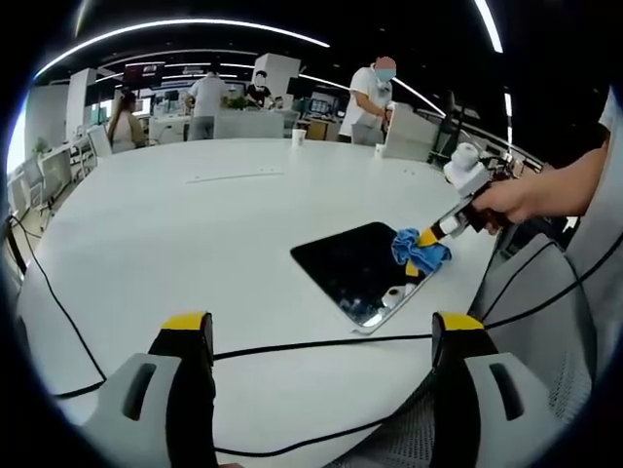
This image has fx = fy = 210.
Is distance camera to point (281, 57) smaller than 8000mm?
Yep

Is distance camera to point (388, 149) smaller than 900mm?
Nope

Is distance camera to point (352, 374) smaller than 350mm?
Yep

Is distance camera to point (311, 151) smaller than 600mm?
Nope

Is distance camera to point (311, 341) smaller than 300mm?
Yep

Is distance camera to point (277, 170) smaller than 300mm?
Nope

